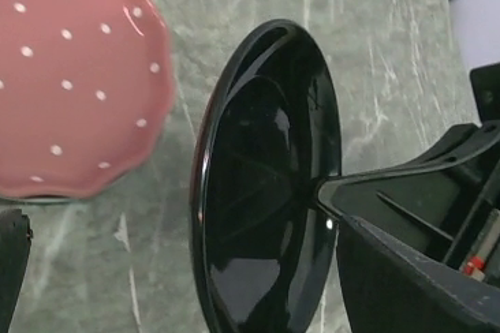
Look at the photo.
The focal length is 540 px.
Aligning the TCP with the dark plate at (267, 193) requires a shift to the right.
The remaining forward travel before the fingers are even with the dark plate at (267, 193) is 7 cm.
